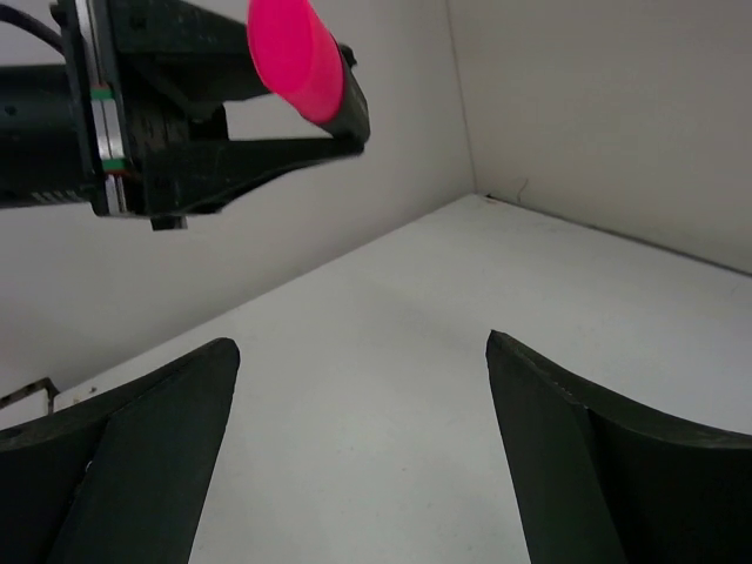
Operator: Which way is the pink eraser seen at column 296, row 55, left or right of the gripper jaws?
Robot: Left.
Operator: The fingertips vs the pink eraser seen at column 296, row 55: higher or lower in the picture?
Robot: Lower.
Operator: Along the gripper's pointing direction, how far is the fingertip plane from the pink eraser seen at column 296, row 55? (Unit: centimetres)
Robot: 2.9 cm forward.
